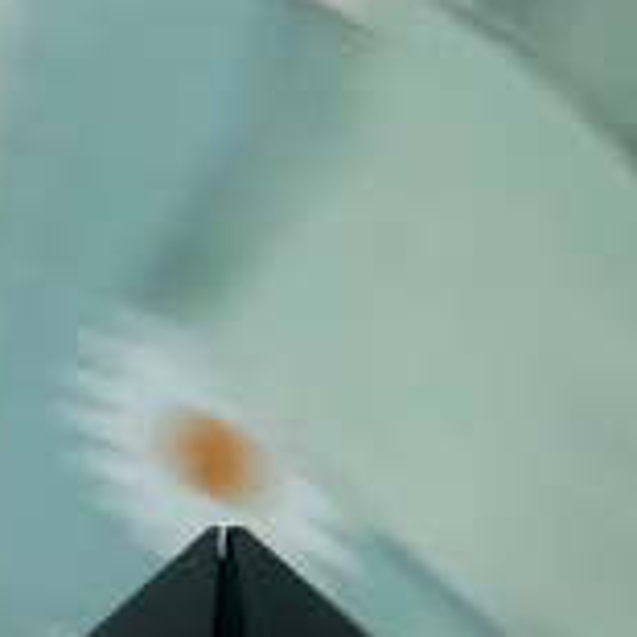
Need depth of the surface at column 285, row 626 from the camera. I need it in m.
0.14
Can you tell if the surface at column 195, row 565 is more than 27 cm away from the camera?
No
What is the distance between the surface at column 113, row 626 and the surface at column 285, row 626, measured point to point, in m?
0.03
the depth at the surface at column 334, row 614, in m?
0.15
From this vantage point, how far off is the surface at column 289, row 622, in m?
0.14
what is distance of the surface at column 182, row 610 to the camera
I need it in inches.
6
